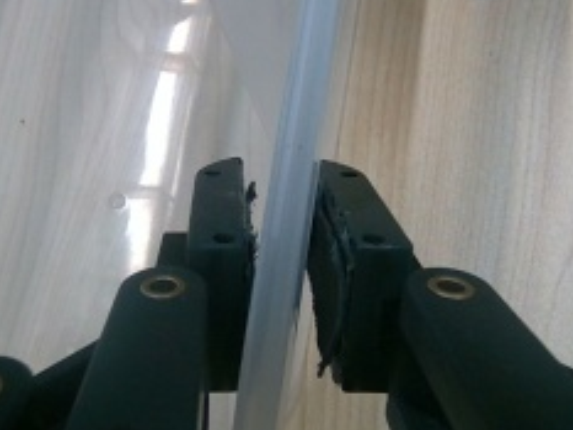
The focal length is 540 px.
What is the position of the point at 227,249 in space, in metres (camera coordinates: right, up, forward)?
(-0.009, -0.005, 0.083)

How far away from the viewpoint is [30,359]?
17.0 cm

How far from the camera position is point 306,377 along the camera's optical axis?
0.159 metres

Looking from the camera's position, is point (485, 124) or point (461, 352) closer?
point (461, 352)

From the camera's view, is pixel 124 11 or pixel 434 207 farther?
pixel 124 11

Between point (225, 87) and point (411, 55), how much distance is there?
0.208 ft

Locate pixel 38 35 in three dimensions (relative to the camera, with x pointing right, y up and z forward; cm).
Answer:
(-9.7, 7.0, 20.0)

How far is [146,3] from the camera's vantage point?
0.197 metres

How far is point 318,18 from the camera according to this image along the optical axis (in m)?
0.091

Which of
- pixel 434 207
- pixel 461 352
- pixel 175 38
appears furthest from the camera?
pixel 175 38

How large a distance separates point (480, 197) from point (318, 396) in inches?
3.02

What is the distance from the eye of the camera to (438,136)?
172 millimetres

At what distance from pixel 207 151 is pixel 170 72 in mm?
34

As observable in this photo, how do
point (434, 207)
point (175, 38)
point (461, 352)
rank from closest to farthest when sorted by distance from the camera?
point (461, 352), point (434, 207), point (175, 38)

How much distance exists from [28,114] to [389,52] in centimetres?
13.3

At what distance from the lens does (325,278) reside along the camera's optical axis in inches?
3.57

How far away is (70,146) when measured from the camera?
0.614 feet

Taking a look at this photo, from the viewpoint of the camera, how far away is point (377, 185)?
17.1cm

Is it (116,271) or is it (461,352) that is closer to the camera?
(461,352)

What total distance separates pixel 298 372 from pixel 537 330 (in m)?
0.068

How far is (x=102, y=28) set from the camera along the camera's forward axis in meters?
0.197

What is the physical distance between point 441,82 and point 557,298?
7.4 centimetres

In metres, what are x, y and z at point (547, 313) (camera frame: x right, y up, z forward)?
(0.073, -0.028, 0.156)
